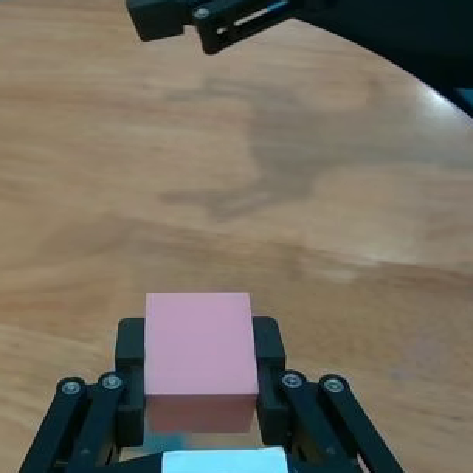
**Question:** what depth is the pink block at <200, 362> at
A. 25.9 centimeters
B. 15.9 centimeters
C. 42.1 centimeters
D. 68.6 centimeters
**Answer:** B.

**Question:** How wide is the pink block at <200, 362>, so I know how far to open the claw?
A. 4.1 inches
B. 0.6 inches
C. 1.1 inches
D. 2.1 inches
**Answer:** C.

